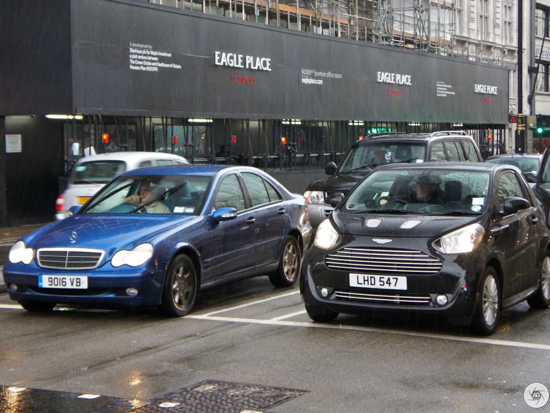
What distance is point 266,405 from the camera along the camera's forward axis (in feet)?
18.1

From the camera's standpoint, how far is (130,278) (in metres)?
8.37

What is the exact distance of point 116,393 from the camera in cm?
588

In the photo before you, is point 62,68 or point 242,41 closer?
point 62,68

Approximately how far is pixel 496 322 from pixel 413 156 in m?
7.41

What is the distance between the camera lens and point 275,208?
1077 centimetres

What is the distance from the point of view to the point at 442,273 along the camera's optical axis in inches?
296

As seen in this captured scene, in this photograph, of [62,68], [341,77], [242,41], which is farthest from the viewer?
[341,77]

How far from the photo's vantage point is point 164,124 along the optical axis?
22.8m

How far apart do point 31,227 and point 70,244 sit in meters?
11.2

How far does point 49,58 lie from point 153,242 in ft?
38.3

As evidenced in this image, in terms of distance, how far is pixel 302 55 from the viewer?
2784 centimetres

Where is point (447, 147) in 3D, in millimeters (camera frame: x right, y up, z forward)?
(3068, 1051, 15587)

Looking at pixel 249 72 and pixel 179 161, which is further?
pixel 249 72

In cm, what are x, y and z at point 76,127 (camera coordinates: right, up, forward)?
(-455, 180, 2019)

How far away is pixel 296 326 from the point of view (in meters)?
8.28

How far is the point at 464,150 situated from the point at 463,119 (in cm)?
2420

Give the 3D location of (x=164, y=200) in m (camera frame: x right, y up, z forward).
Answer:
(-1.21, 0.06, 9.66)

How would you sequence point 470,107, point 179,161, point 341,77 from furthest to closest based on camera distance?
point 470,107 > point 341,77 > point 179,161

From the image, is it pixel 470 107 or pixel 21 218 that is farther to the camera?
pixel 470 107

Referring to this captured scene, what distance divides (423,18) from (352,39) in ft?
32.6

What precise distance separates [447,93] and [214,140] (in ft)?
53.6

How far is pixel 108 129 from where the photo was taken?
21.0 meters
